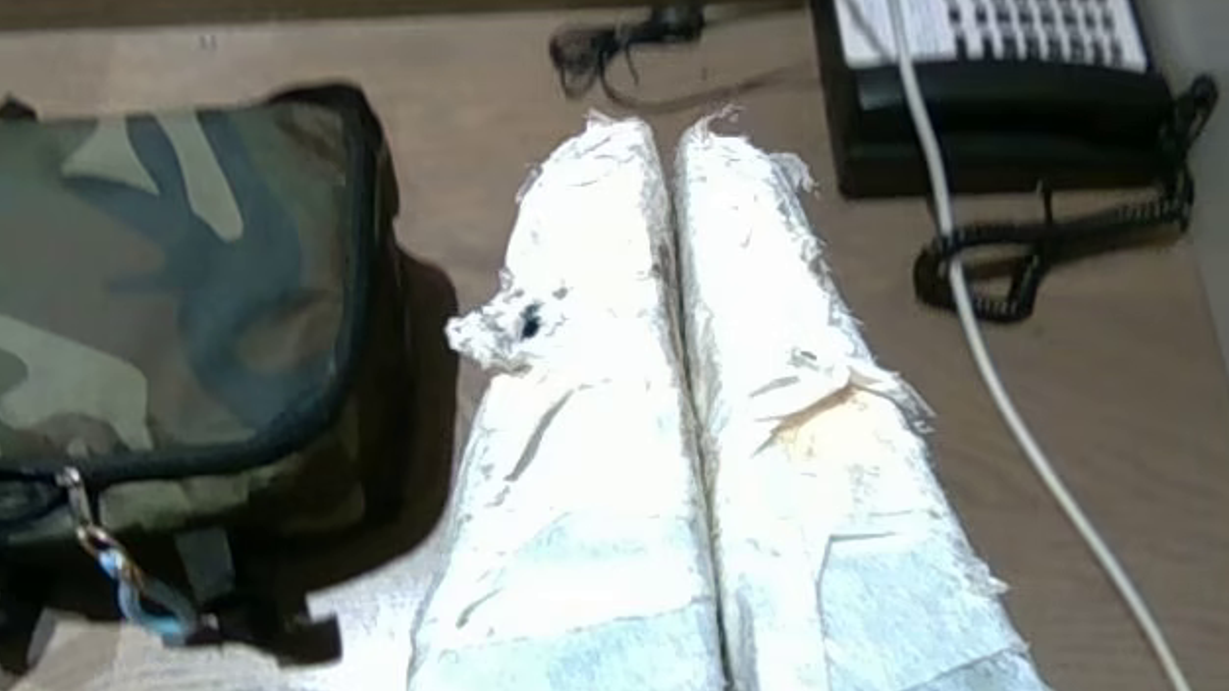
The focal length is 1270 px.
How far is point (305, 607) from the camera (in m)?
0.721
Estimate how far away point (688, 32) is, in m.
0.897
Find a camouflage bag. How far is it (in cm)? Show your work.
Position in the image: (65, 373)
Edges: (44, 120), (73, 587)
Span in the image = sqrt((73 - 44)**2 + (587 - 120)**2) = 468 px
True span ~ 24.2 cm
Distance = focal length * true span / span in the image = 1270 * 24.2 / 468 = 65.7 cm
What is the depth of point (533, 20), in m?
0.908
